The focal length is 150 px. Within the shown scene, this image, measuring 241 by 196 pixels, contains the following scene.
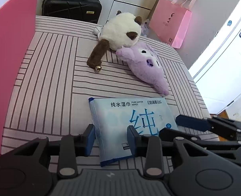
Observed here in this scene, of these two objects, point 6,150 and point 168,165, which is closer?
point 6,150

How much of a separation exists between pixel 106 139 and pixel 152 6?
1.226 metres

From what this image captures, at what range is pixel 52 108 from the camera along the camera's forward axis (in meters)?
0.164

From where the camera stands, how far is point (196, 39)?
28.03 inches

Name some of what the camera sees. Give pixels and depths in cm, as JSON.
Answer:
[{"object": "purple plush", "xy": [148, 65], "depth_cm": 23.0}, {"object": "striped cushion", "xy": [49, 82], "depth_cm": 18.2}, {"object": "white-and-brown plush", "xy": [120, 31], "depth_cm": 23.4}]

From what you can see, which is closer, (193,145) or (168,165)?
(193,145)

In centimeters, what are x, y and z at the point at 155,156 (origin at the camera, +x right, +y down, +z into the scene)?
(2.0, 3.3, 7.8)

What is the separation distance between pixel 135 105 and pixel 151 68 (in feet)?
0.239

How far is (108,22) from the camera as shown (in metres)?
0.244

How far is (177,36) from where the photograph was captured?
77.2 centimetres

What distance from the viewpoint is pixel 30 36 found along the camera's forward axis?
0.646 feet

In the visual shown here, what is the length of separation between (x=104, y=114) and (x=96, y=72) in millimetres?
79

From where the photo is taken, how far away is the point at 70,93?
0.187 meters

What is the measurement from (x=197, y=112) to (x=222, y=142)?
142mm

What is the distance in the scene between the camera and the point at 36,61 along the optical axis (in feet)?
0.632

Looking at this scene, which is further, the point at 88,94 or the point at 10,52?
the point at 88,94

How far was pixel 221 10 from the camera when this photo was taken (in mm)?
532

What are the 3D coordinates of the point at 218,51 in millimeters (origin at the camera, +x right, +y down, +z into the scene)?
(563, -258, 682)
